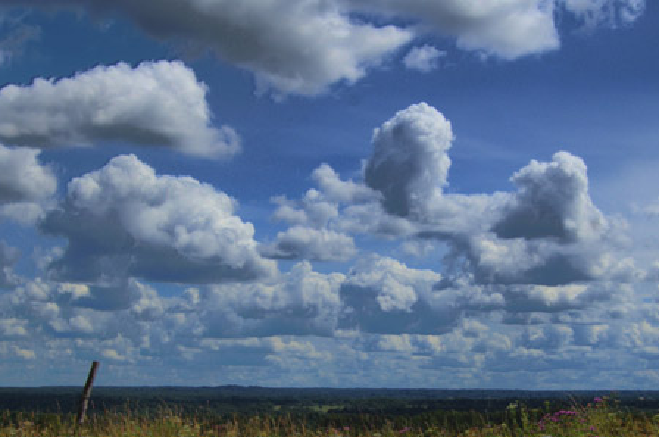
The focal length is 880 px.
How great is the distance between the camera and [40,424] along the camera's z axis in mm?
13908

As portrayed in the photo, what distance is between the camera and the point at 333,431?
14410mm

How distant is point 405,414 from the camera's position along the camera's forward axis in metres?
17.4

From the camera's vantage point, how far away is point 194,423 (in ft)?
48.8

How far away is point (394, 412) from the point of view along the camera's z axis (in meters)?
19.0

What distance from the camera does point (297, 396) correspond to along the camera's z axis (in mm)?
71898

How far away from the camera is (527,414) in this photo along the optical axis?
42.2 feet

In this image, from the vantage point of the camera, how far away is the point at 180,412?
1539cm
